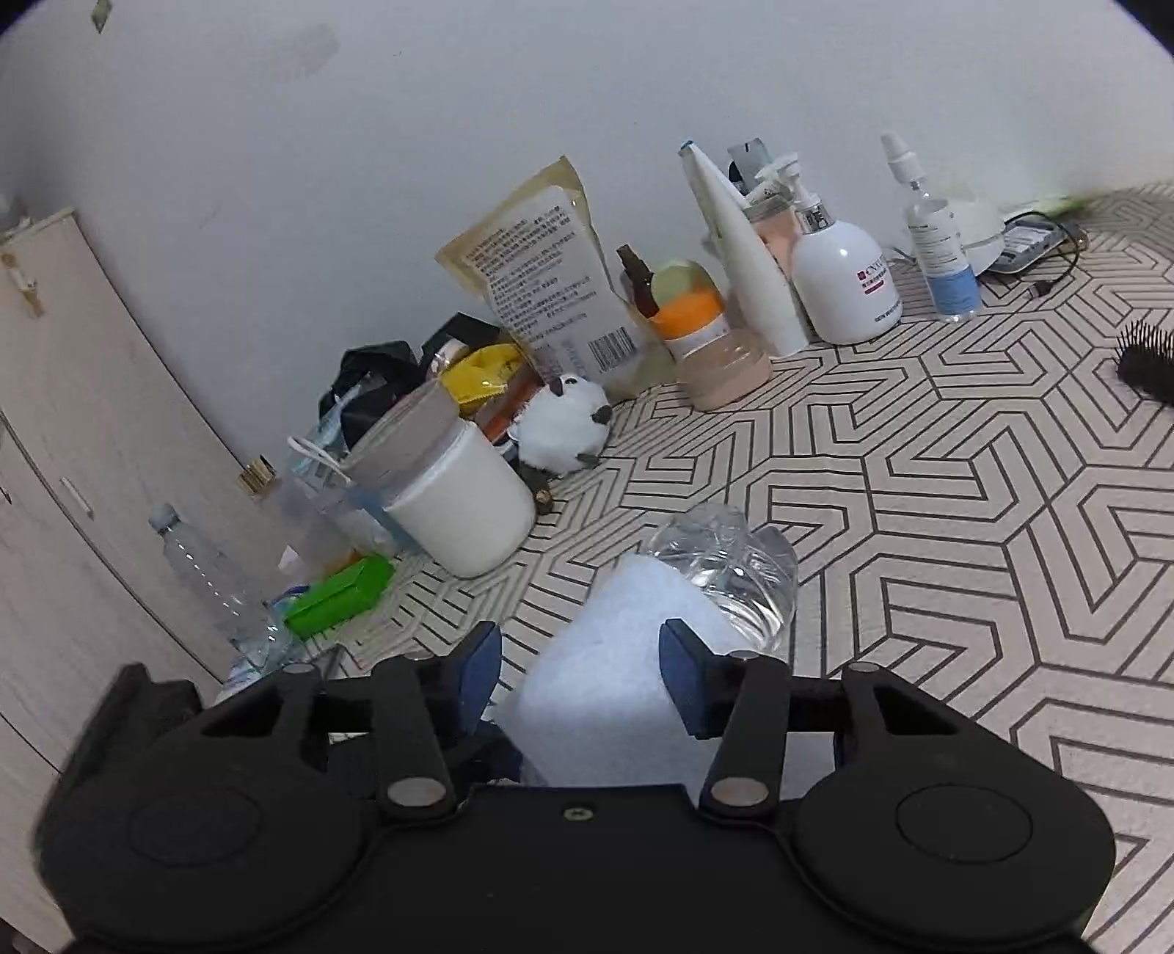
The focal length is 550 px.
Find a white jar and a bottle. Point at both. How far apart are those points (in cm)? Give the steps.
White jar: pixel (467, 508), depth ≈ 39.2 cm
Bottle: pixel (931, 223), depth ≈ 26.1 cm
Difference across the image ≈ 35.8 cm
Depth difference = 39.2 − 26.1 = 13.1 cm
Total distance = √(difference across the image² + depth difference²) = √(35.8² + 13.1²) = 38.1 cm
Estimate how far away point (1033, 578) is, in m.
0.154
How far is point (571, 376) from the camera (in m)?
0.450
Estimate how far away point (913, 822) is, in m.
0.045
